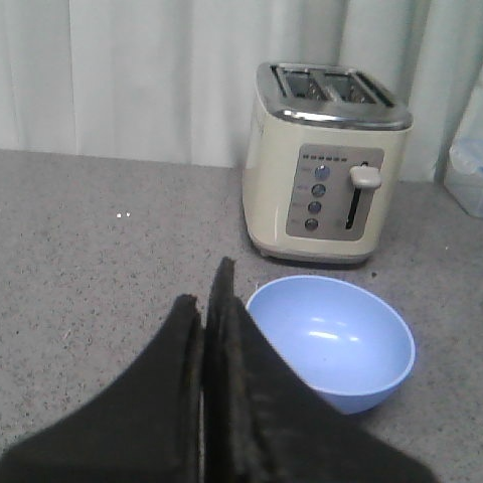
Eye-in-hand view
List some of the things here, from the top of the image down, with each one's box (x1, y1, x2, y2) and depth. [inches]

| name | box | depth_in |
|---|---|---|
| cream toaster | [243, 63, 413, 264] | 19.2 |
| light blue bowl | [247, 276, 416, 414] | 17.4 |

